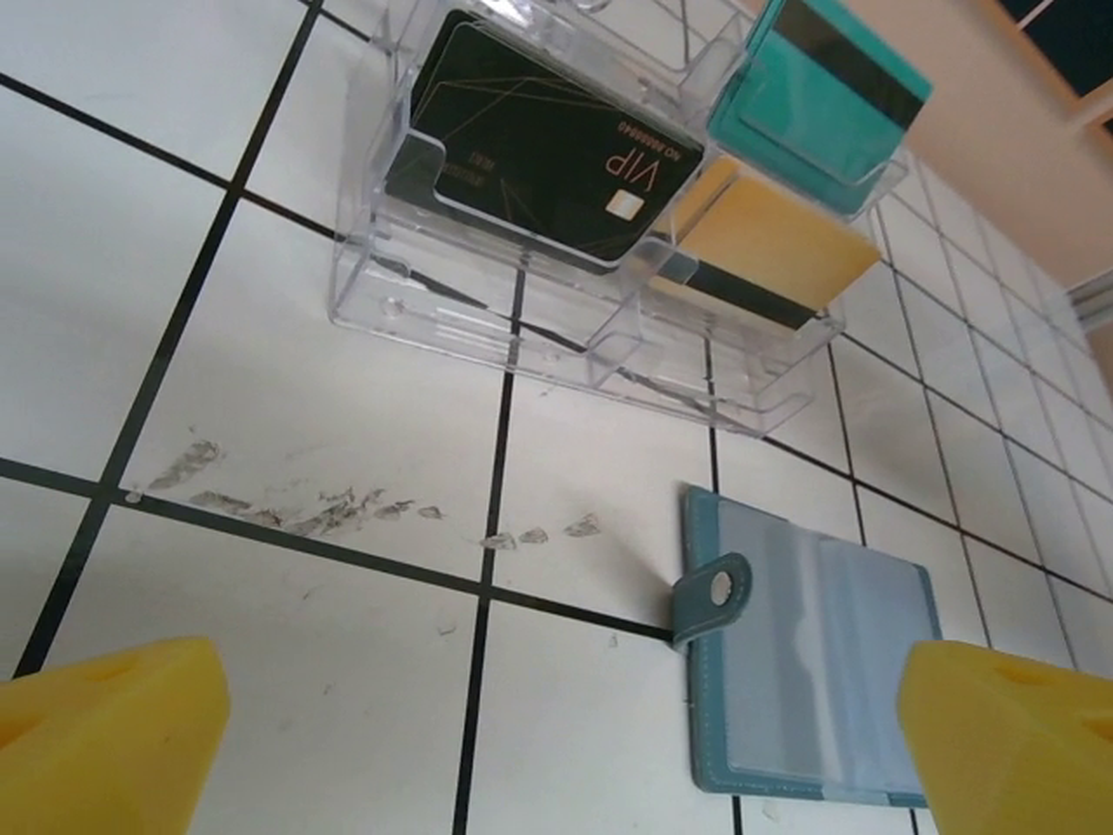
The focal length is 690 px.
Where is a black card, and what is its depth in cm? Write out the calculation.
Position in the image: (559, 164)
Edges: (412, 94), (656, 217)
Apparent size = √((656 - 412)² + (217 - 94)²) = 273 px
Real size ≈ 8.4 cm
Depth = focal length · real size / apparent size = 690 · 8.4 / 273 = 21.2 cm
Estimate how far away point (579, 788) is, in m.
0.192
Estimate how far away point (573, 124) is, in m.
0.197
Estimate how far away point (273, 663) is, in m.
0.160
